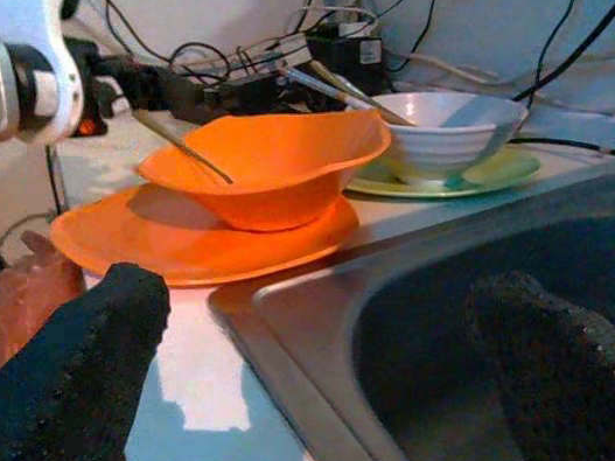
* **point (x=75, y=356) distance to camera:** 63 mm
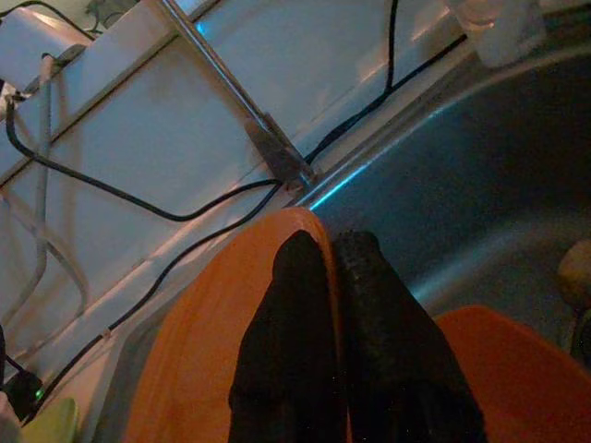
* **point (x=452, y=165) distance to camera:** 363 mm
